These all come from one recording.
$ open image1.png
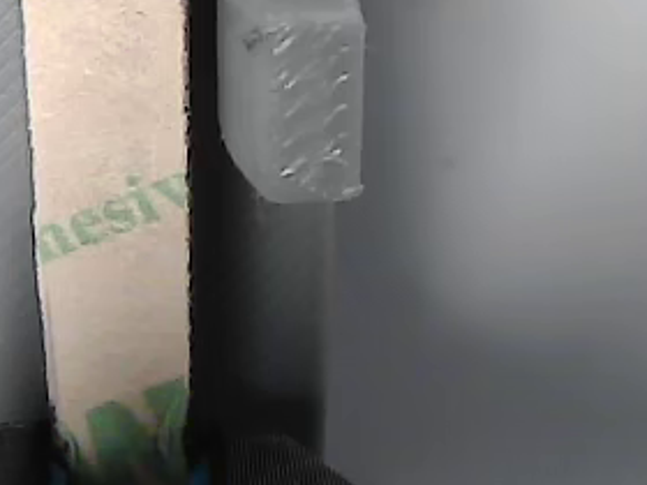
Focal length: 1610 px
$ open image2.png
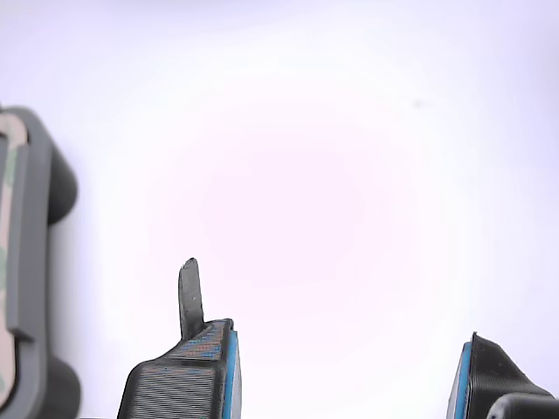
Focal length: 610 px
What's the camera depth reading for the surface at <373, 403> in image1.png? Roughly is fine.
about 195 millimeters
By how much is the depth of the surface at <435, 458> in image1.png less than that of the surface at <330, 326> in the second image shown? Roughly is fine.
81 millimeters
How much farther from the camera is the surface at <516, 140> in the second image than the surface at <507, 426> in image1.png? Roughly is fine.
120 millimeters
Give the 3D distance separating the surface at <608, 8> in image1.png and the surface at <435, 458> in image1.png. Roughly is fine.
about 63 millimeters
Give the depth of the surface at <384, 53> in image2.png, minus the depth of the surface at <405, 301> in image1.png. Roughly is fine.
159 millimeters
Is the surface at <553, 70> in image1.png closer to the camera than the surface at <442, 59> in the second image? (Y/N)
Y
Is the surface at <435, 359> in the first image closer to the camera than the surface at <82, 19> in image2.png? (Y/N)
Y
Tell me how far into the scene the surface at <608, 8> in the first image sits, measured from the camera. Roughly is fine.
about 170 millimeters
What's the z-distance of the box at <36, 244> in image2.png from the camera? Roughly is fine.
about 248 millimeters
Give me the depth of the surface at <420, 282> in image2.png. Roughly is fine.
about 288 millimeters
